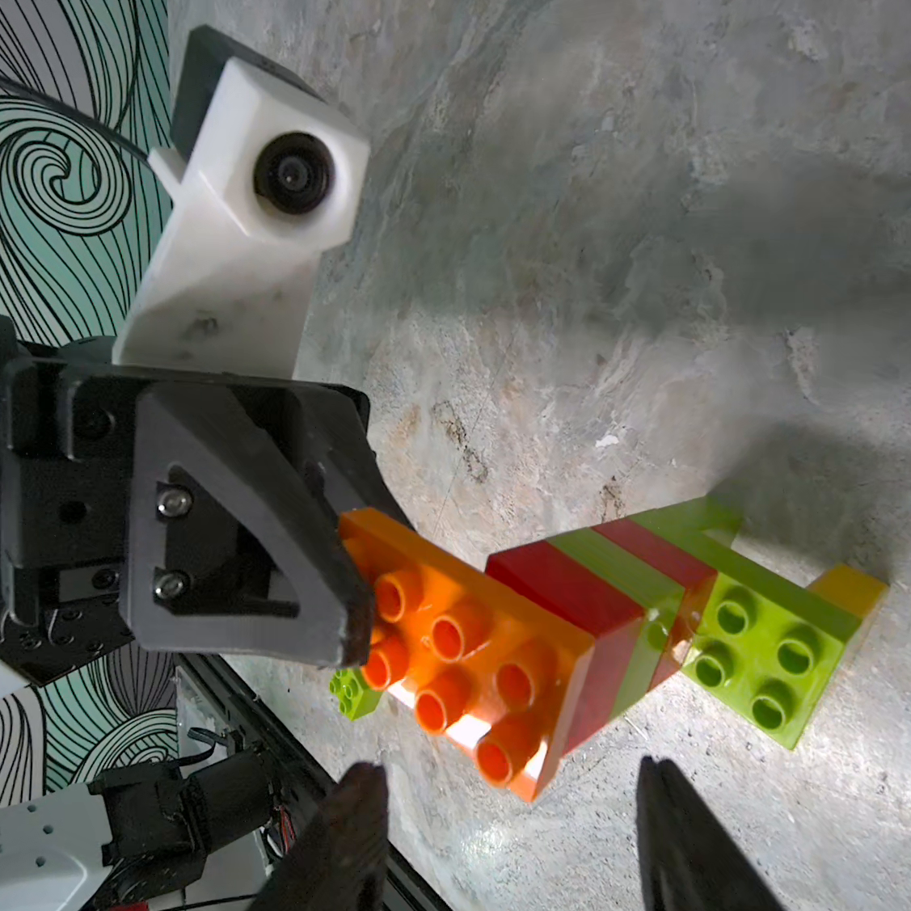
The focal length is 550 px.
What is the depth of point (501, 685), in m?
0.097
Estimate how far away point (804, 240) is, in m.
0.174
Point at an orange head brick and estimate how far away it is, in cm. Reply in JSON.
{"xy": [477, 658], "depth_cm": 10.1}
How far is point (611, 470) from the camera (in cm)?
23.0
